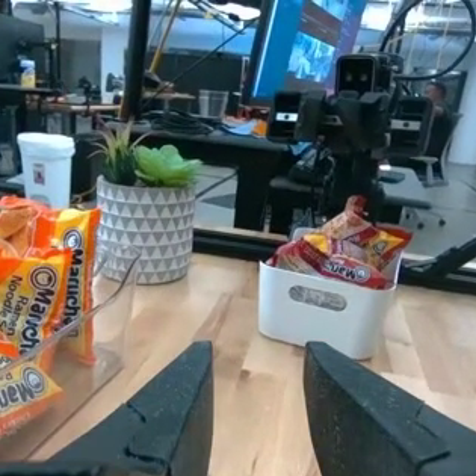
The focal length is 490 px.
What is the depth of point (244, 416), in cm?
39.5
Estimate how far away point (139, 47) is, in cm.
120.4
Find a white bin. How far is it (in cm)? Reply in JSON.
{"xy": [46, 148], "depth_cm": 399.0}
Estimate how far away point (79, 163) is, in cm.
428.7
